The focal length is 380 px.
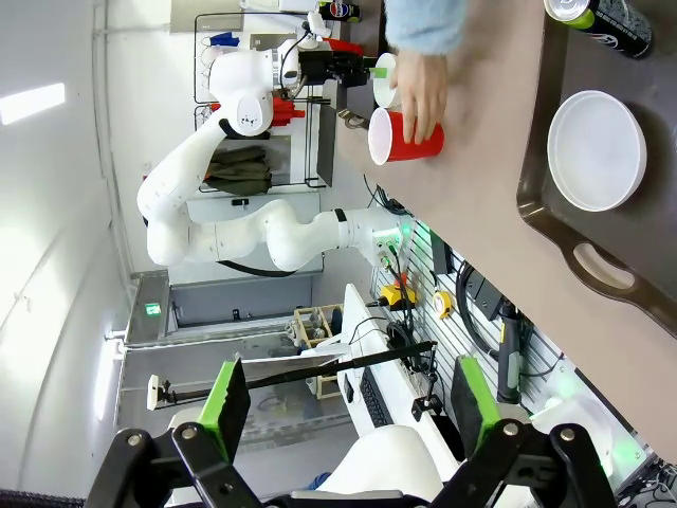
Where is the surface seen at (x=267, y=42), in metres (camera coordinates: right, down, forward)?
(-0.769, -2.200, 3.367)

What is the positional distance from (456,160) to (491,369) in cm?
46.3

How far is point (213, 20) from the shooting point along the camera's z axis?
309.8 cm

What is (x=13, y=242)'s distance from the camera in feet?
6.163

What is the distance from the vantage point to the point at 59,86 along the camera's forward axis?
237.4 centimetres

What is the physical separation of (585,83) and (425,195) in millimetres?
402

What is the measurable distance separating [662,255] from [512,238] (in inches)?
9.09

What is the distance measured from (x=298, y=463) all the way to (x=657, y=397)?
3065 mm

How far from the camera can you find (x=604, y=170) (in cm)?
31.6

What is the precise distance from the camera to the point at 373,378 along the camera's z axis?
1362 mm

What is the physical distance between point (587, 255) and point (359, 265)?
10.878 ft

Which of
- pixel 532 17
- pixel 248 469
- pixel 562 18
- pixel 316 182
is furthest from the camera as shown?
pixel 316 182

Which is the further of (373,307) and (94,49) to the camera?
(94,49)

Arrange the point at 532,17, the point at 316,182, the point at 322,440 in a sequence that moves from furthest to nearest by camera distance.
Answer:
1. the point at 316,182
2. the point at 322,440
3. the point at 532,17

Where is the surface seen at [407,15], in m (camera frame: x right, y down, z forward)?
(0.083, -0.320, 0.422)

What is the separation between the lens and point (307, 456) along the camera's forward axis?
9.569 ft

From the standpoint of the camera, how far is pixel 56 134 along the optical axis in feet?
8.032

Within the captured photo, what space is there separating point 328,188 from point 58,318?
10.185 feet

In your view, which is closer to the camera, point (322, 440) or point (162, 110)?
point (322, 440)

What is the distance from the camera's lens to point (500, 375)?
677 millimetres

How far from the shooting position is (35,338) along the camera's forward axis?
205.8 cm

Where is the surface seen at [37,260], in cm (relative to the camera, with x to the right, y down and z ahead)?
(-225.8, -1.0, 219.1)

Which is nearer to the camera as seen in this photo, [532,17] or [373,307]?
[532,17]
